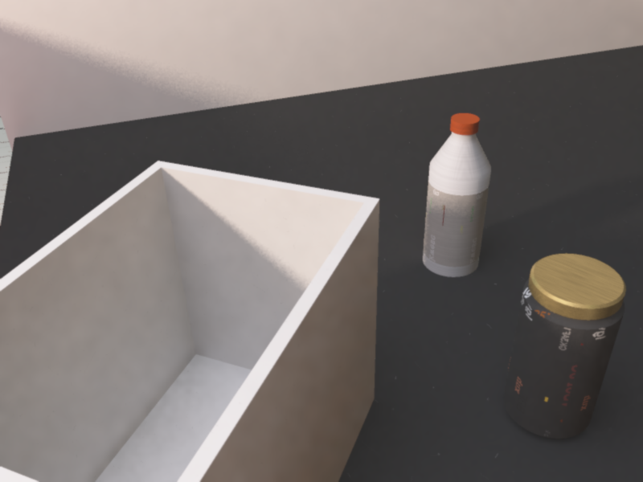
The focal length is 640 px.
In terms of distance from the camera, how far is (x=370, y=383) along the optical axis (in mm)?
578

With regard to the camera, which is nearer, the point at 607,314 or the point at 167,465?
the point at 607,314

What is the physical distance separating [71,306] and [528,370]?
36.9cm

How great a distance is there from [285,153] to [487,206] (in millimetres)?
347

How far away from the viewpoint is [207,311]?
616 millimetres

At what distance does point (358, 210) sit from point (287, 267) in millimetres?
95

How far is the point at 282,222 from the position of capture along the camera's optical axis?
0.521 metres

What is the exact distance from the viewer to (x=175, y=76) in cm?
117.5

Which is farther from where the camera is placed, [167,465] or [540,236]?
[540,236]

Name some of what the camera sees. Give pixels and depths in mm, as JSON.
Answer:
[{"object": "bottle", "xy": [456, 201], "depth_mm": 705}]

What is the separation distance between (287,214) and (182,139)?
0.656m

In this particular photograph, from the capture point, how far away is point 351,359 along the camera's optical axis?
0.497 m

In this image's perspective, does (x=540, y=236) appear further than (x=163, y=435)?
Yes

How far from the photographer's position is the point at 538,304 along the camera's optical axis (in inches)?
19.89

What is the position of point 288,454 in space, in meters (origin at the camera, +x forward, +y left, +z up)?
(0.392, 0.021, -0.132)

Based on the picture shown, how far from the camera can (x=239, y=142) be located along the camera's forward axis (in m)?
1.097

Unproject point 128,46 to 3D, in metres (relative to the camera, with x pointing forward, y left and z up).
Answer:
(1.121, 0.341, 0.343)

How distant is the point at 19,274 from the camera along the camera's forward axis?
41.6 cm
